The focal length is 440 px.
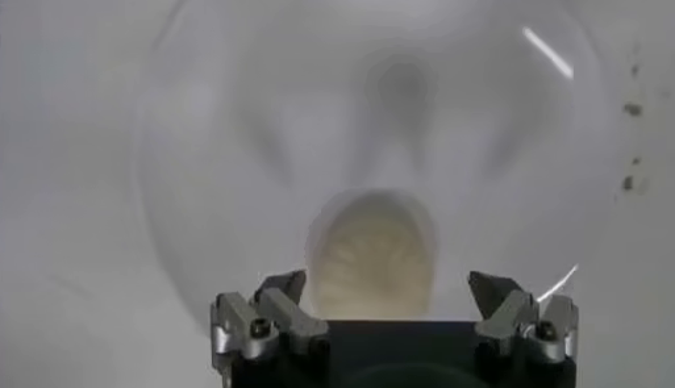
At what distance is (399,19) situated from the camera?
11.52 inches

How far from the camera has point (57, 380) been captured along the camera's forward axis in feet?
0.990

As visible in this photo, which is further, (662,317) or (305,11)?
(662,317)

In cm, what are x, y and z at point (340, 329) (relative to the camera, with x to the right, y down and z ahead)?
(0.1, 5.1, 16.7)

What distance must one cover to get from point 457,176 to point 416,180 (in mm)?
29

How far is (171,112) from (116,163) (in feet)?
0.173

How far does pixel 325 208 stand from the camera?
302 mm

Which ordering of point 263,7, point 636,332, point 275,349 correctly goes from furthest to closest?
1. point 636,332
2. point 263,7
3. point 275,349

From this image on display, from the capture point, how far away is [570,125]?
299 millimetres

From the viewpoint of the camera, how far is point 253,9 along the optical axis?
285 millimetres

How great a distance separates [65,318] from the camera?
0.985ft

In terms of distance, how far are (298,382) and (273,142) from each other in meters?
0.187

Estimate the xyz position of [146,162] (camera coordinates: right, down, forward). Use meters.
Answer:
(-0.123, -0.021, 0.291)

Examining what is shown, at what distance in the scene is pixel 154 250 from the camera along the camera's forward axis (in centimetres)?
30.0

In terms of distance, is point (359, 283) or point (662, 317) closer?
point (359, 283)

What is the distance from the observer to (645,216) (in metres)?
0.313

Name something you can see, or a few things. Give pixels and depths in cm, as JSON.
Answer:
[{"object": "plate", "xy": [363, 105], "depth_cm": 29.8}]

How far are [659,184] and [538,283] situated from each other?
12.3cm
